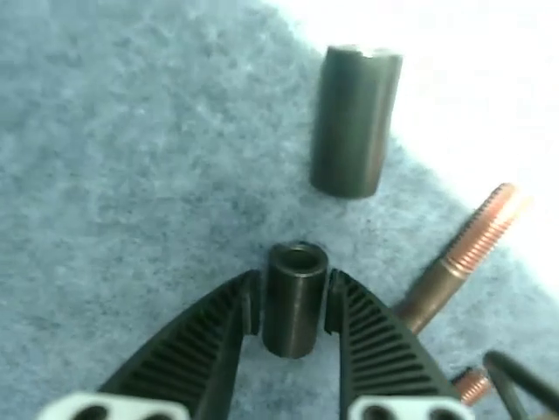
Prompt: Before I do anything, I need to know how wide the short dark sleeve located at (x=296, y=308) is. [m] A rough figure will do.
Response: The short dark sleeve located at (x=296, y=308): about 0.02 m.

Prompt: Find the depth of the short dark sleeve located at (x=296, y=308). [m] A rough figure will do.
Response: Its depth is about 0.11 m.

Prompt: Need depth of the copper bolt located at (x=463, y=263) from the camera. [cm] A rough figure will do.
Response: 12 cm from the camera.

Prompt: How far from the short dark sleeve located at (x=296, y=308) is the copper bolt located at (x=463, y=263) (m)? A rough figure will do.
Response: Roughly 0.05 m.

